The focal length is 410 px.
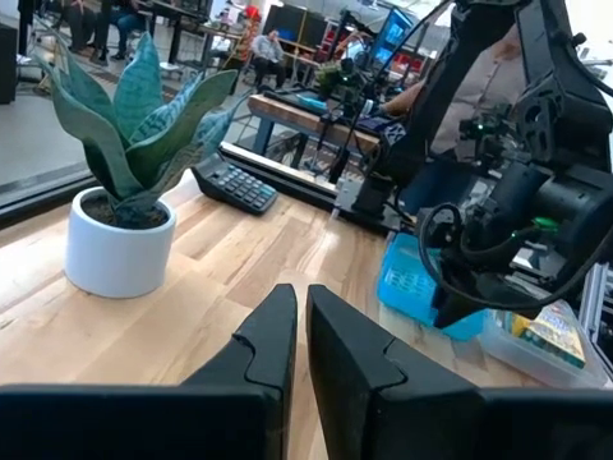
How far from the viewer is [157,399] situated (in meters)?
0.03

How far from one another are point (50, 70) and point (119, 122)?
103 millimetres

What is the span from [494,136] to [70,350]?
2.095 ft

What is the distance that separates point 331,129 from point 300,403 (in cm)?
156.5

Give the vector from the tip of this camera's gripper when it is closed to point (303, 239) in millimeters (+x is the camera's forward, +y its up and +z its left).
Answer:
(540, 5, 7)

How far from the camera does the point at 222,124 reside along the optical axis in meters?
0.39

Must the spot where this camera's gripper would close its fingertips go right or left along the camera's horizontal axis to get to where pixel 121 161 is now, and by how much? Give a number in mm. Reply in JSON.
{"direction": "left", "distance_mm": 150}

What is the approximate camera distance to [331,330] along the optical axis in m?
0.08

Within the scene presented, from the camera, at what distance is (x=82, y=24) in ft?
13.38

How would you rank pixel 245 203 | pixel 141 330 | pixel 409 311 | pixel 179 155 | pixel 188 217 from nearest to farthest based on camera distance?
pixel 179 155
pixel 141 330
pixel 409 311
pixel 188 217
pixel 245 203

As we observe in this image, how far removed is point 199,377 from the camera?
59mm

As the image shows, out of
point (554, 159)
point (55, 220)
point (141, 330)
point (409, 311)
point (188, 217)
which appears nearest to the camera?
point (141, 330)

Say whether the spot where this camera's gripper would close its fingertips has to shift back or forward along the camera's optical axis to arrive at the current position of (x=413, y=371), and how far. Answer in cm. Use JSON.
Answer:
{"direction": "back", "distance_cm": 4.5}

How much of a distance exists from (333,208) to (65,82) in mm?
553

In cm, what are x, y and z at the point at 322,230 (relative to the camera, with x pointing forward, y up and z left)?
(70.8, -0.1, -2.5)

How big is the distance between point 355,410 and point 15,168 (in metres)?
2.62

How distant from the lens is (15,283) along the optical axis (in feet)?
1.14

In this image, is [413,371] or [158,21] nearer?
[413,371]

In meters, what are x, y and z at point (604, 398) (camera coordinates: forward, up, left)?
(0.038, -0.015, -0.026)

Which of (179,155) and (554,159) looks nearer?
(179,155)

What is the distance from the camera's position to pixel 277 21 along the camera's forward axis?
4.23 meters

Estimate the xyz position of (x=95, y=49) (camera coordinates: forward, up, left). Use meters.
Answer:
(4.292, 1.964, 2.297)

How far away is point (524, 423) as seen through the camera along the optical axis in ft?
0.12

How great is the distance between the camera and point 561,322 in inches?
22.38

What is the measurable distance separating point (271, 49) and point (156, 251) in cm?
431.5

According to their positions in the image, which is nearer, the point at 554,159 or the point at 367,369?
the point at 367,369

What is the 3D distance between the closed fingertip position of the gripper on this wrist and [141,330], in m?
0.30
